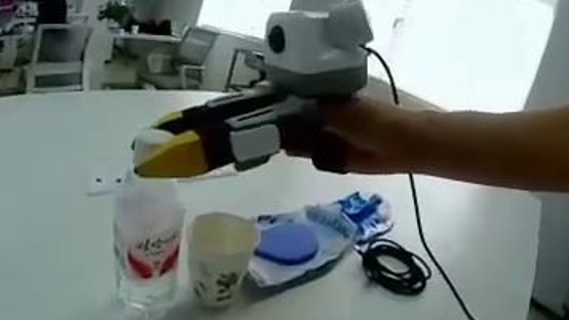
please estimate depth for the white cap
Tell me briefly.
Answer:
It's about 20.9 cm away.
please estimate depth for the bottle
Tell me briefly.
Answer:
It's about 23.1 cm away.
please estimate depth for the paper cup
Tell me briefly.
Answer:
It's about 31.8 cm away.
